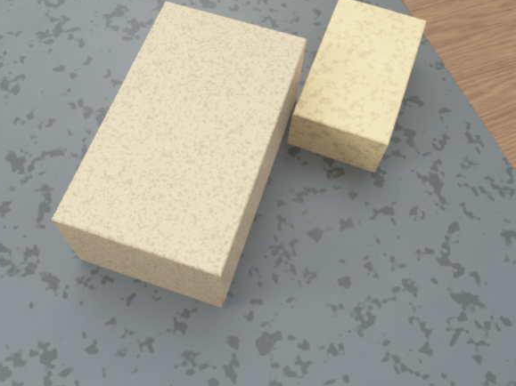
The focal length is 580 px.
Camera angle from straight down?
Around 25°

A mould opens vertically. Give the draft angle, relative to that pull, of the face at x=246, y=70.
Around 90°

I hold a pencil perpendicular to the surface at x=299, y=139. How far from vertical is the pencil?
Around 90°

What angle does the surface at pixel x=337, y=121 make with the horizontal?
Around 1°

